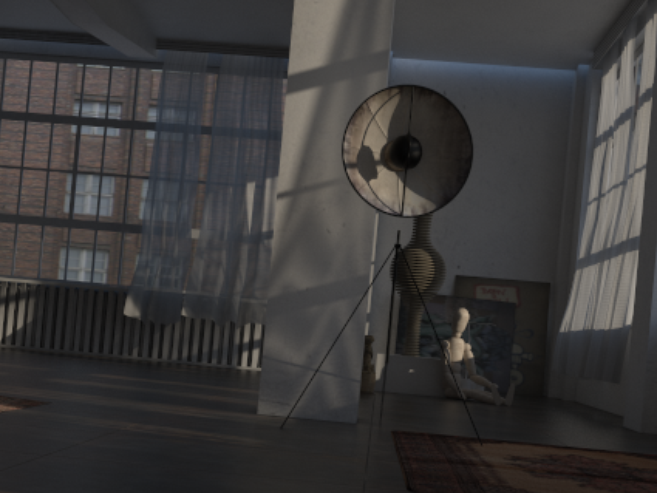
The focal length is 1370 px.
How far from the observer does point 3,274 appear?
675 inches

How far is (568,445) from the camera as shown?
7764 millimetres

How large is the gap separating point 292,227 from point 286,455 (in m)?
2.76

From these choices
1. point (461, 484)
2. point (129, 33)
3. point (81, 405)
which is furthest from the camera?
point (129, 33)

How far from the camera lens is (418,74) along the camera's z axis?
675 inches

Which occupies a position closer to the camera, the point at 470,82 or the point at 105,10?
the point at 105,10

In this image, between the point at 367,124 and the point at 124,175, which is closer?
the point at 367,124

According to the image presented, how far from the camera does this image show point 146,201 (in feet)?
55.7

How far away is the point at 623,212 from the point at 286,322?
18.2 feet

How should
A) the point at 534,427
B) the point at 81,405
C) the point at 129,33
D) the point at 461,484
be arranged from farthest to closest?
the point at 129,33
the point at 534,427
the point at 81,405
the point at 461,484

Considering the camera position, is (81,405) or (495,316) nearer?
(81,405)

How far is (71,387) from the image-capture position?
9101mm

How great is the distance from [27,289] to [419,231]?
18.2 feet

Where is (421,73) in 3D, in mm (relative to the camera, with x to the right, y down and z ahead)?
(1132, -2129, 17143)

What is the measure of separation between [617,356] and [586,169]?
4.41 meters

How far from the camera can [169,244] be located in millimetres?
16885

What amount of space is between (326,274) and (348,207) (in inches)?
16.2

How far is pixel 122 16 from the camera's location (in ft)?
48.7

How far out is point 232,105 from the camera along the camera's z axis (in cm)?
1698

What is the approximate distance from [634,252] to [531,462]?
5.96m

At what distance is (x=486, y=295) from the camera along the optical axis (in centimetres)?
1688

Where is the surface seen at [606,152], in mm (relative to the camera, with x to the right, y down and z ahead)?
(2884, -972, 14512)

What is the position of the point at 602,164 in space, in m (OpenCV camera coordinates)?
(2.86, -0.85, 14.61)
